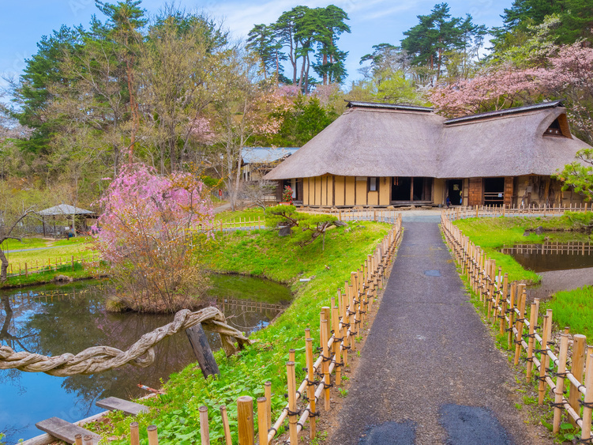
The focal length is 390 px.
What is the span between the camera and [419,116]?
28.5 m

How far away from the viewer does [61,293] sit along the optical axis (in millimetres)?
16330

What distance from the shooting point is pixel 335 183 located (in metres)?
23.1

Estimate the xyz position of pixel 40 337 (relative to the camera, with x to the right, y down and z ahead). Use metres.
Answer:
(-7.78, 3.51, 11.96)

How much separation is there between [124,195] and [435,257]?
10.2 metres

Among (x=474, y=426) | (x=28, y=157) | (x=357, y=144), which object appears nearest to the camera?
(x=474, y=426)

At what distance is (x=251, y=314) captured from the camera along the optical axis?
43.7 ft

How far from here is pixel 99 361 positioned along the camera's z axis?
4782 millimetres

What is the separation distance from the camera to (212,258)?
56.9ft

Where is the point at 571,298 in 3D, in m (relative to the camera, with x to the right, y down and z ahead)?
(6.27, 1.73, 9.01)

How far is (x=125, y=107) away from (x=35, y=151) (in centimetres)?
842

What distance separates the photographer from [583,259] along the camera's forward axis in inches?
660

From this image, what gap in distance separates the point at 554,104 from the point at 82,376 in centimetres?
2749

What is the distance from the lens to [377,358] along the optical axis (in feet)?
20.0

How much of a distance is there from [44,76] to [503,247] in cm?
3356

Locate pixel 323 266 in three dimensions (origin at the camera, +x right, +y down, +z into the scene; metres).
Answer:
(1.11, 1.83, 16.33)

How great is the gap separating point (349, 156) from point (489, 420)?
19937 millimetres

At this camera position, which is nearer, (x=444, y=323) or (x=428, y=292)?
(x=444, y=323)

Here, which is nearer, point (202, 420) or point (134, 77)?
point (202, 420)

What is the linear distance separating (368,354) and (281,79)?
46.8m

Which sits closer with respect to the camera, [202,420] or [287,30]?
[202,420]

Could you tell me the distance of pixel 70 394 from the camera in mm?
8704

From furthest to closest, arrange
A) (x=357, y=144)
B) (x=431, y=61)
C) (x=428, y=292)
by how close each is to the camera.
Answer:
(x=431, y=61) > (x=357, y=144) > (x=428, y=292)
